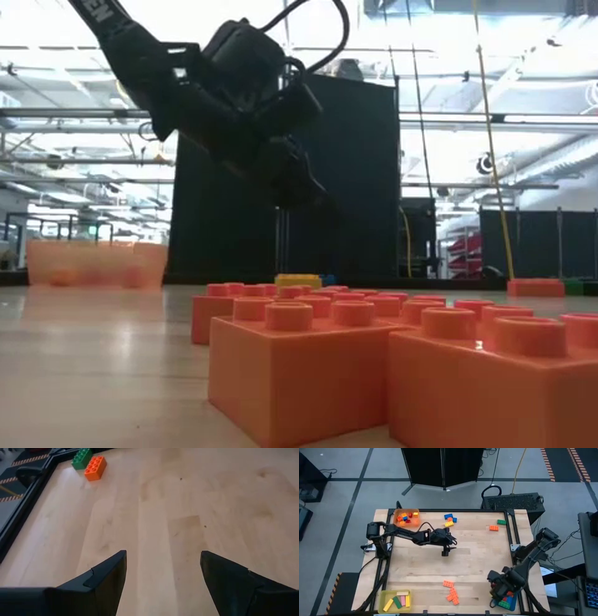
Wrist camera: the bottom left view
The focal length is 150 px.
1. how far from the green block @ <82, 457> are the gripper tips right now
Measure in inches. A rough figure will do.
approximately 16 inches
